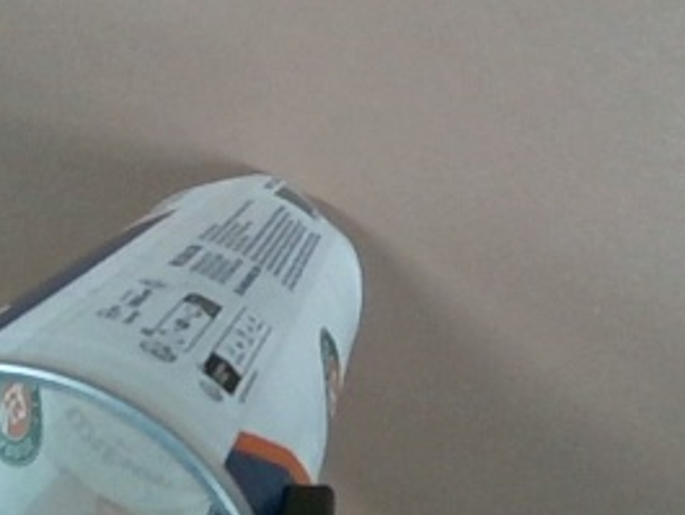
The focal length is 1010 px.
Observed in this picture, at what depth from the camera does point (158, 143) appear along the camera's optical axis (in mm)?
335

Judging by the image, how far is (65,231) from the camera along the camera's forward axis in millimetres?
344

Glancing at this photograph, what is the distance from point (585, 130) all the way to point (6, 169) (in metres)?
0.195

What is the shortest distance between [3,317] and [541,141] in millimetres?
205

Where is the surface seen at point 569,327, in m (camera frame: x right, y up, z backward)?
(0.075, -0.023, -0.335)

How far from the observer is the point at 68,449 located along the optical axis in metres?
0.219

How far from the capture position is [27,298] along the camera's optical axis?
0.573ft

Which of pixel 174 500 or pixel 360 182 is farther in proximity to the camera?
pixel 360 182

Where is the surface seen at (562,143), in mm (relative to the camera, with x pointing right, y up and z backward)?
(71, 37, -325)

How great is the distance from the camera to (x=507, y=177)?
32.8cm

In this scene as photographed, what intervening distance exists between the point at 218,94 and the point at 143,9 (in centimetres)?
3.8

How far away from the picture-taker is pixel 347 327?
270 mm

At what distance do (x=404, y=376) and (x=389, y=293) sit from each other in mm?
29

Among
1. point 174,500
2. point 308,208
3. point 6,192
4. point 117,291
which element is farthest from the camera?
point 6,192

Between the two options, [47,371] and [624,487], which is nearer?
[47,371]

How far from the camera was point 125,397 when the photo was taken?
0.479ft

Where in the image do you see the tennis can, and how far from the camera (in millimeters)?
(208, 322), 177 millimeters

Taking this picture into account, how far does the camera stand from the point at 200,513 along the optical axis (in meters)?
0.219
